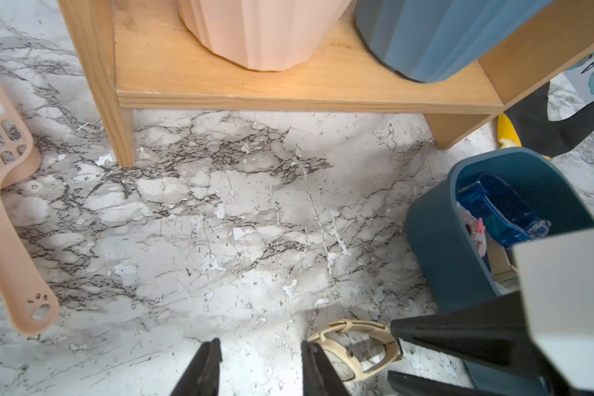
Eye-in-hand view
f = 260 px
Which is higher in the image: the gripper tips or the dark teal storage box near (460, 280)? the dark teal storage box near (460, 280)
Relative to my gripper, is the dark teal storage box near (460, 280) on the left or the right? right
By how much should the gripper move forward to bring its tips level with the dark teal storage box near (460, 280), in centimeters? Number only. 9.8
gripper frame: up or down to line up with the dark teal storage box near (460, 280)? down
